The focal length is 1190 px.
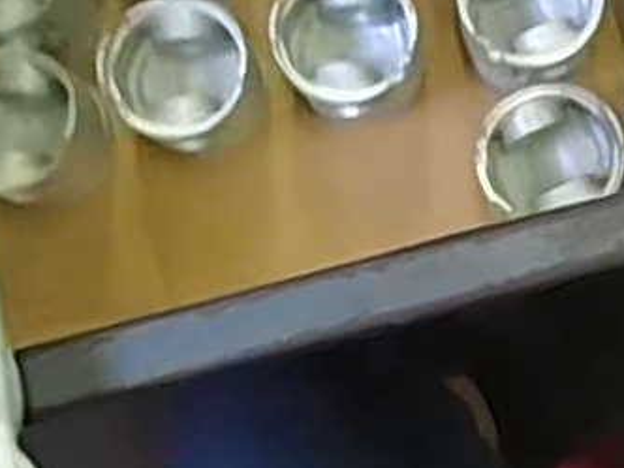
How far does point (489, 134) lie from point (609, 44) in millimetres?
135

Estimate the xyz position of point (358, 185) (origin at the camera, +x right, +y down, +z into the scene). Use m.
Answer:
(0.033, -0.035, 0.845)

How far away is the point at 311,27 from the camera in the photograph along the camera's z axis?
2.632 feet

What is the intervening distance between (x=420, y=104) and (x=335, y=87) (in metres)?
0.097

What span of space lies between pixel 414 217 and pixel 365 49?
124 millimetres

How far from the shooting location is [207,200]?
0.855 metres

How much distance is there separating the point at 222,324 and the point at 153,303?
0.490 meters

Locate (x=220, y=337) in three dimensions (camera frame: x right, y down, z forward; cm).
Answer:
(-2.6, 3.0, 36.4)

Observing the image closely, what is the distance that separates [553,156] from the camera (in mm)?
779

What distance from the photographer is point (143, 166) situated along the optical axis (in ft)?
2.778

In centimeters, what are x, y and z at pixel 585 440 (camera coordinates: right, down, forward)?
(21.3, 16.1, 92.6)

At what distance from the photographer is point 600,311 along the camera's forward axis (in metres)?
0.926

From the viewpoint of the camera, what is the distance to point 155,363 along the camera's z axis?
365 millimetres

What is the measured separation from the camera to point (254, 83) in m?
0.851

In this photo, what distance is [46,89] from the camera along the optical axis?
0.798m

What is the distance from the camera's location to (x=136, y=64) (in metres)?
0.816
